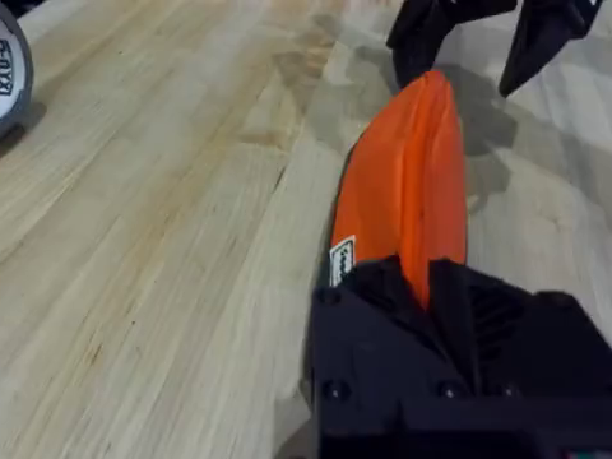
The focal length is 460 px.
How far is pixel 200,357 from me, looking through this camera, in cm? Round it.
25 centimeters, roughly.
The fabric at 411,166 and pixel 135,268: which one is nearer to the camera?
The nearer one is the fabric at 411,166.
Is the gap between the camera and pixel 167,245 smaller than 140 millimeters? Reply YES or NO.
NO.
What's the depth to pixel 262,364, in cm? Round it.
25 centimeters from the camera.
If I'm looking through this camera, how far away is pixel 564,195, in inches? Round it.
15 inches, roughly.
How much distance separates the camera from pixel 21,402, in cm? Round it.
Roughly 22 centimeters from the viewpoint.
